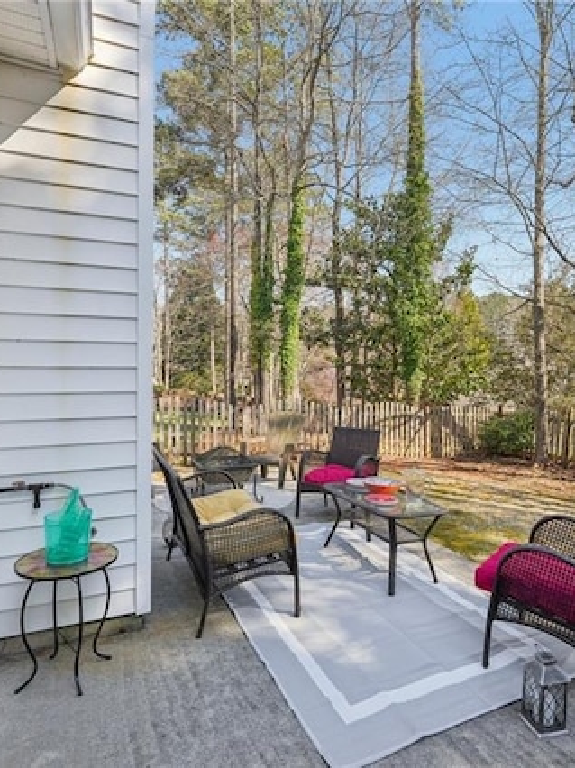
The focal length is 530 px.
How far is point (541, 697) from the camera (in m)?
2.221
